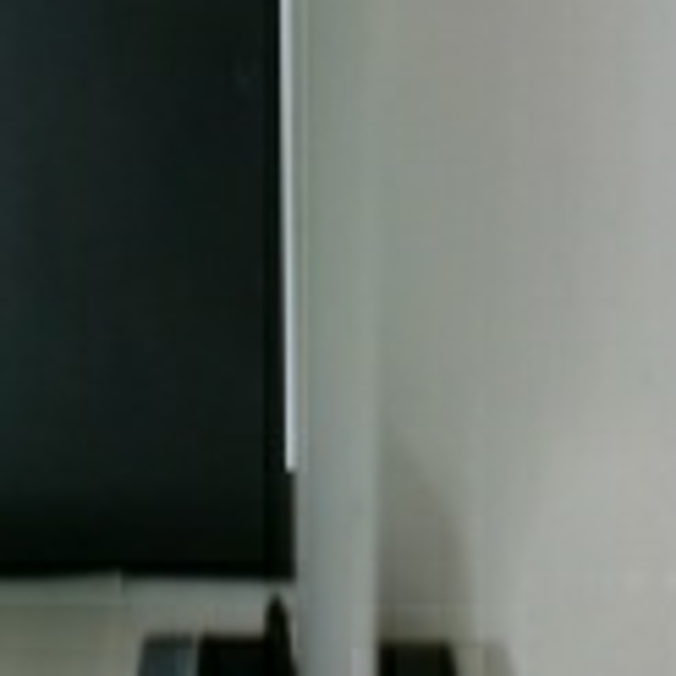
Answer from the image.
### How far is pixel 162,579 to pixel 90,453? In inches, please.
0.9 inches

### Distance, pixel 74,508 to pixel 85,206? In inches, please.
1.6 inches

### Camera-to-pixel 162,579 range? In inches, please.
7.6 inches

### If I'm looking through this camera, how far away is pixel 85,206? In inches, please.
6.8 inches

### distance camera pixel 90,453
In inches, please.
7.3 inches

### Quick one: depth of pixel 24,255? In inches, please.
6.8 inches

